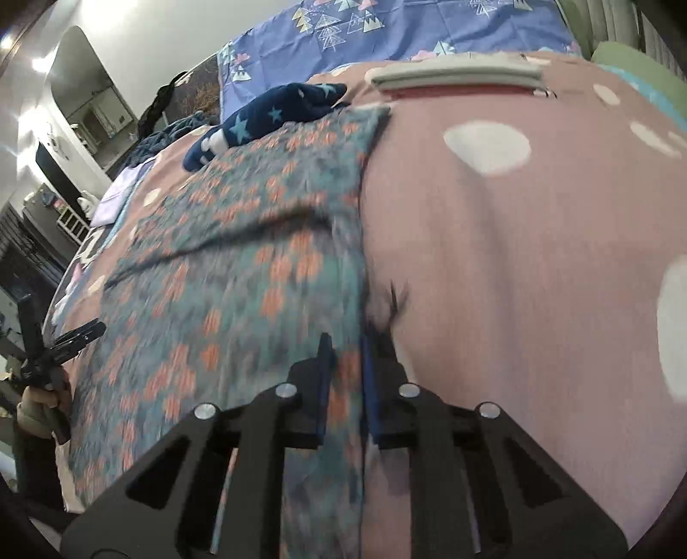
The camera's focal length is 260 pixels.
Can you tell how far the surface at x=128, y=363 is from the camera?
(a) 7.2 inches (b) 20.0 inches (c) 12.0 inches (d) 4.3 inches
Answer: (a)
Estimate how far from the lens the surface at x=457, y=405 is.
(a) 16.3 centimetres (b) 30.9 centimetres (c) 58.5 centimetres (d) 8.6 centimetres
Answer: (d)
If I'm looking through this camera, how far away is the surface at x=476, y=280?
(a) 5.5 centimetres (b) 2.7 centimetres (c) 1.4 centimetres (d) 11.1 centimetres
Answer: (d)
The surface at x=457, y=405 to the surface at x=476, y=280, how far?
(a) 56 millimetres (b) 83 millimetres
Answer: (a)
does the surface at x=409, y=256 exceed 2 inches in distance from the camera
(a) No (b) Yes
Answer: (b)
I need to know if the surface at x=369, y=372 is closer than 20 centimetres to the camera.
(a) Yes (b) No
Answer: (a)
